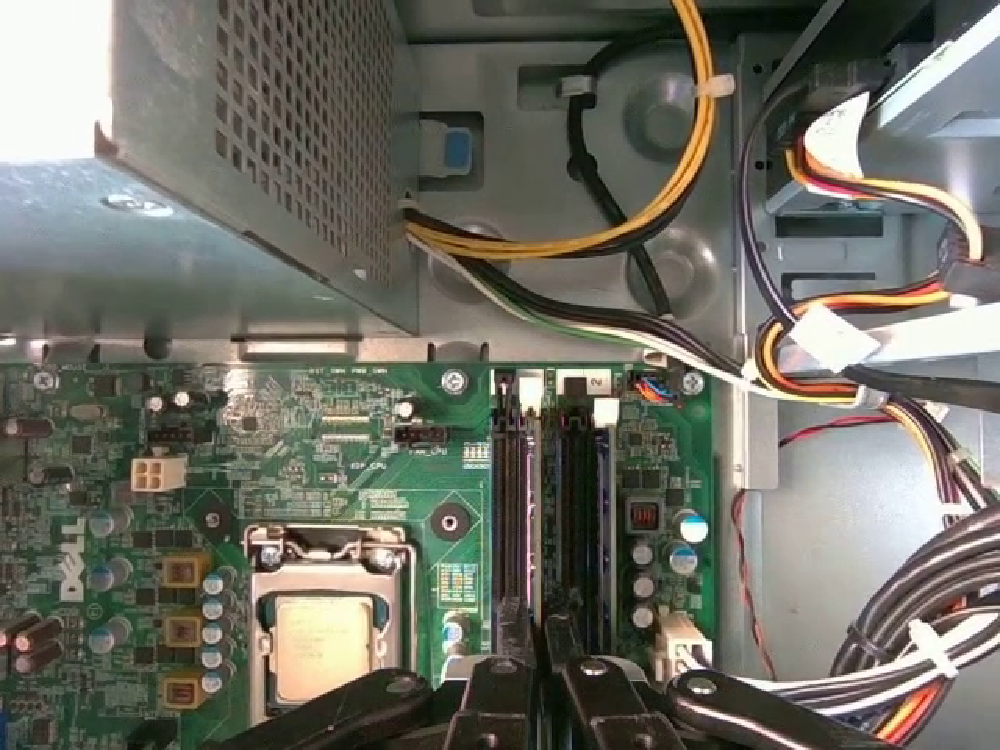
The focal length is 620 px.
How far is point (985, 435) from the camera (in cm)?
14.1
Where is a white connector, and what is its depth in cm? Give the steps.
Pixel: (682, 649)
Edges: (655, 644), (711, 644)
Size in pixels = 711 − 655 = 56 px
Physical size ≈ 1.5 cm
Depth = focal length × physical size ÷ size in pixels = 620 × 1.5 ÷ 56 = 16.6 cm
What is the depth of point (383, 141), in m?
0.15
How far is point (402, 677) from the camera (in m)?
0.10
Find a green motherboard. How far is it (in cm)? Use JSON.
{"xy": [235, 539], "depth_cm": 19.3}
